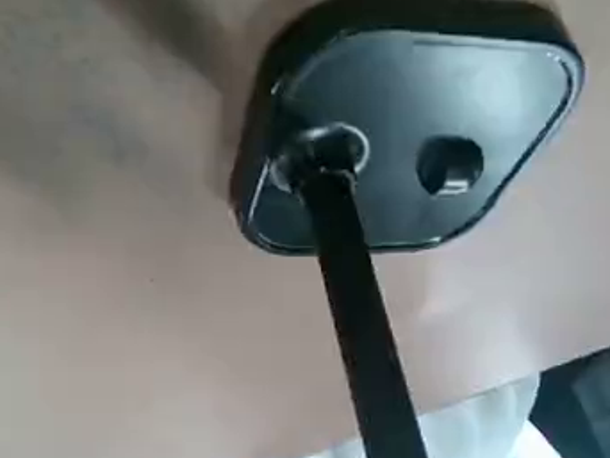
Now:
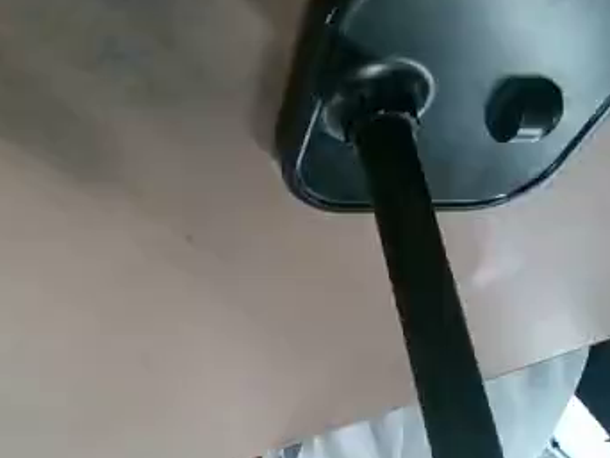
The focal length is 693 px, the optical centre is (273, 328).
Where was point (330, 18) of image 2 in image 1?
[275, 90]
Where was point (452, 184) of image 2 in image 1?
[389, 229]
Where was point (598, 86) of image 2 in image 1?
[513, 146]
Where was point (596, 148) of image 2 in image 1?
[522, 196]
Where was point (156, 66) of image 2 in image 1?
[121, 129]
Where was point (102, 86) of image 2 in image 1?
[73, 146]
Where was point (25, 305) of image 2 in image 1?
out of view
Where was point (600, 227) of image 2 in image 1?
[533, 265]
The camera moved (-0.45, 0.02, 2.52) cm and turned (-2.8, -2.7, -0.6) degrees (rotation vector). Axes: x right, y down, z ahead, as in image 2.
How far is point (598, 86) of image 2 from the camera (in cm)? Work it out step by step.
Same point in image 1: (513, 146)
Lens distortion: small
Without the rotation = (513, 146) rotated by (2.8, 2.7, 0.6) degrees = (556, 108)
Parallax in x = 556 - 598 = -42 px
Pixels from centre = 556 - 273 = 283 px
Depth = (focal length × move right - pixels from centre × move ahead) / parallax = (693 × (-0.45) - 283 × 2.52) / (-42) = (-311.85 - 713.16) / (-42) = -1025.01 / (-42) = 24.4 cm
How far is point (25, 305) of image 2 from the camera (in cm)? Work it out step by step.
Same point in image 1: out of view, so can't triangulate
Estimated depth ≈ 33.9 cm
